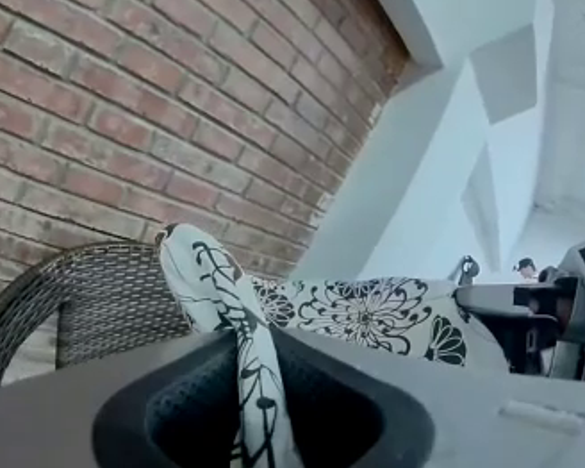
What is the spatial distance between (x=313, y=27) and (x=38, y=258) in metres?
0.762

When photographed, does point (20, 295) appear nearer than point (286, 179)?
Yes

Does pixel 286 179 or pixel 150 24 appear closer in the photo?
pixel 150 24

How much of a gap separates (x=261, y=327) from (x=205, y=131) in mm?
476

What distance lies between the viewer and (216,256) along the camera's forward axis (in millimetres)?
114

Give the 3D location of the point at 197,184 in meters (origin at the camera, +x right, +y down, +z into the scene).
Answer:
(-0.198, -0.100, 0.530)

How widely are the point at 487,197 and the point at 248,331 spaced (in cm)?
195.2

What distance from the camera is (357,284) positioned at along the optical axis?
1.035 ft

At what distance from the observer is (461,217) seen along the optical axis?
5.689 ft

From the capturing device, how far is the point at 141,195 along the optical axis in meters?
0.468

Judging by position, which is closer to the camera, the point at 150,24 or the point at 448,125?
the point at 150,24

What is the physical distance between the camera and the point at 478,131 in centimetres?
82.7

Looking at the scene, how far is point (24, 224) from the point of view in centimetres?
34.9

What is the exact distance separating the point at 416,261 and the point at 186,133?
828mm

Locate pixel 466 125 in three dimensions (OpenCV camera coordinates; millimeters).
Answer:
(565, -324, 751)

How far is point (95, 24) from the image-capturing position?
0.277 m

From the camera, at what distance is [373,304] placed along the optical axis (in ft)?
1.056

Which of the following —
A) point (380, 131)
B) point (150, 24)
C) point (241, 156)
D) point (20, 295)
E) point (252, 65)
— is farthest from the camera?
point (380, 131)

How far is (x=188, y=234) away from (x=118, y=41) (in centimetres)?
43.2

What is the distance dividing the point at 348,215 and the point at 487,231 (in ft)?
7.065

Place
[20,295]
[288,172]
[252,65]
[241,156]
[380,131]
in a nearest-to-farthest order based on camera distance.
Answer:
[20,295], [252,65], [241,156], [288,172], [380,131]

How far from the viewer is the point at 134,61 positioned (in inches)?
13.56

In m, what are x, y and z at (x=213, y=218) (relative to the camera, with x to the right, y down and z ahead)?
(-0.180, -0.032, 0.595)
